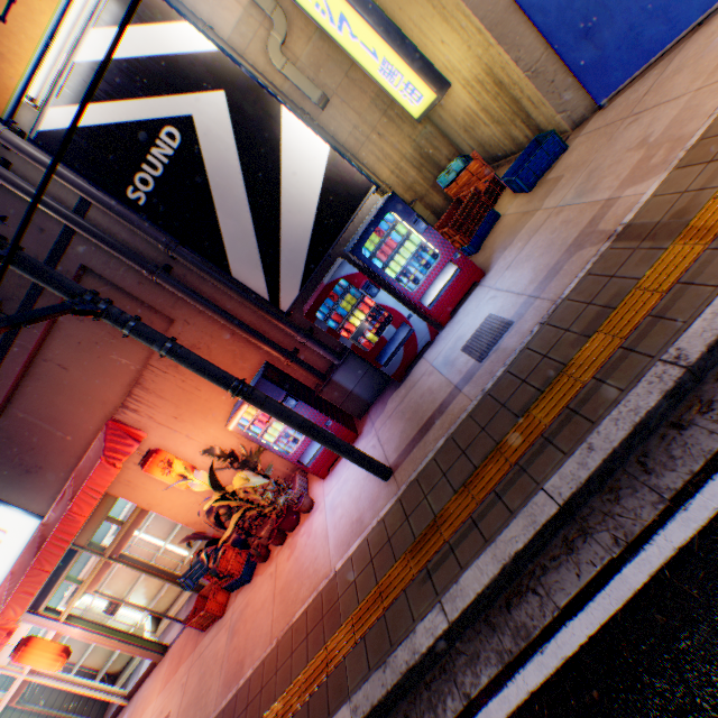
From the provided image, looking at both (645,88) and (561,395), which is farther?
(645,88)

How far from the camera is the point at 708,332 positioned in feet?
8.68

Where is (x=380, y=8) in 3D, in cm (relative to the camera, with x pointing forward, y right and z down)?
(682, 42, -666)

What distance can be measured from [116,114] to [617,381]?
7.13 meters

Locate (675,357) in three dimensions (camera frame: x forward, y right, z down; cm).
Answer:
(274, 242, -1)

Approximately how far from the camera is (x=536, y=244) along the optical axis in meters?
5.28

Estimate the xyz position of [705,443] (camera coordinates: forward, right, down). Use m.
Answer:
(2.46, 2.37, 0.58)

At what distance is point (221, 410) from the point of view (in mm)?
6938

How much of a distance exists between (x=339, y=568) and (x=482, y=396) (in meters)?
2.96

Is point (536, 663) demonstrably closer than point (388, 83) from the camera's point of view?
Yes

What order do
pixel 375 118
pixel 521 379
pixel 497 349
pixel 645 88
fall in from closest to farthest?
1. pixel 521 379
2. pixel 497 349
3. pixel 645 88
4. pixel 375 118

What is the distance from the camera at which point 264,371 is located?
6.18 meters

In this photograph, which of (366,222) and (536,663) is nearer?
(536,663)

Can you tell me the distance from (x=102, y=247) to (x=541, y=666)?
7508 mm

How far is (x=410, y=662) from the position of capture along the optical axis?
314cm

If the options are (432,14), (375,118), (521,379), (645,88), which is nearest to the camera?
(521,379)

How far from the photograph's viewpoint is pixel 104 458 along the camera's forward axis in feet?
19.2

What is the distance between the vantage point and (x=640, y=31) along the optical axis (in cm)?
509

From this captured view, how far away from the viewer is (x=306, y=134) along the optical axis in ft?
18.5

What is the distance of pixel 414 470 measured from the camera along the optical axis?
464cm

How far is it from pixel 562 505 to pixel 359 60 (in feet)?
32.0

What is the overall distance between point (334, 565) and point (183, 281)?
5112 mm

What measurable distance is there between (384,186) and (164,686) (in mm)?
12351
